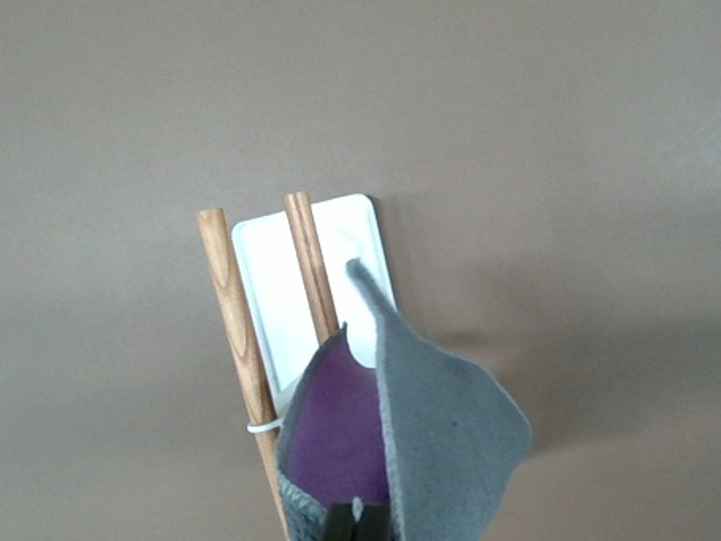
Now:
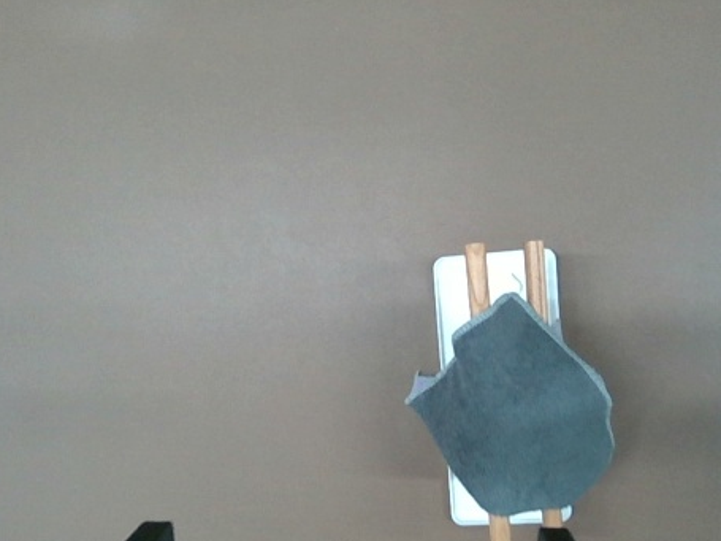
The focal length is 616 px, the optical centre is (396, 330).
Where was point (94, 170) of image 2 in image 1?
out of view
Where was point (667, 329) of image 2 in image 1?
[519, 269]
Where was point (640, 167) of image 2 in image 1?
[458, 71]
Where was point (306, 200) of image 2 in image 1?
[76, 175]
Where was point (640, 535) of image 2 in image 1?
[522, 513]
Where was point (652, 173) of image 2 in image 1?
[473, 77]
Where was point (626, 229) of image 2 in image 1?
[452, 153]
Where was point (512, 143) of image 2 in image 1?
[299, 66]
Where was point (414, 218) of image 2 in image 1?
[201, 178]
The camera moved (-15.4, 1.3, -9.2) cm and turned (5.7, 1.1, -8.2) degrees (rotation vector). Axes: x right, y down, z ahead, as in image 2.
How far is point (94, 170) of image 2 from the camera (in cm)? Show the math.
In image 1: out of view, so can't triangulate
Depth ≈ 58.3 cm
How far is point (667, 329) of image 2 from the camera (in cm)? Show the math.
In image 1: (519, 269)
Lens distortion: small
Without the rotation = (519, 269) rotated by (-5.7, -1.1, 8.2) degrees = (509, 348)
Shift in x = 509 − 667 = -158 px
Pixels from centre = 509 − 396 = 113 px
Depth = (focal length × move right − pixels from centre × move ahead) ÷ shift = (616 × (-15.4) − 113 × (-9.2)) ÷ (-158) = (-9486.4 − (-1039.6)) ÷ (-158) = -8446.8 ÷ (-158) = 53.5 cm
